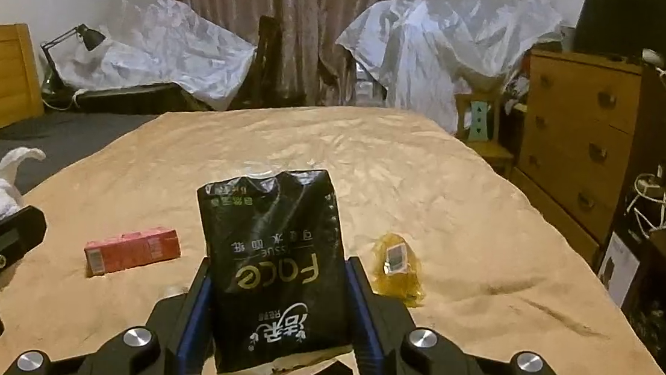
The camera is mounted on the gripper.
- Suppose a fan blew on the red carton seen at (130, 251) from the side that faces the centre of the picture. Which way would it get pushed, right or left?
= left
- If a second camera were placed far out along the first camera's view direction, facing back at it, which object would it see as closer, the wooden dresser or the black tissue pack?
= the wooden dresser
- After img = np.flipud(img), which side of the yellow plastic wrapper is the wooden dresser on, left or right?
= right
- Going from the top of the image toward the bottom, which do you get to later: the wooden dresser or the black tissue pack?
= the black tissue pack
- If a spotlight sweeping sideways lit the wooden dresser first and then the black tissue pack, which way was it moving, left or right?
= left
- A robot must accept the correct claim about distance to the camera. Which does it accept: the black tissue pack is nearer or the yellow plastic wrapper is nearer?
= the black tissue pack is nearer
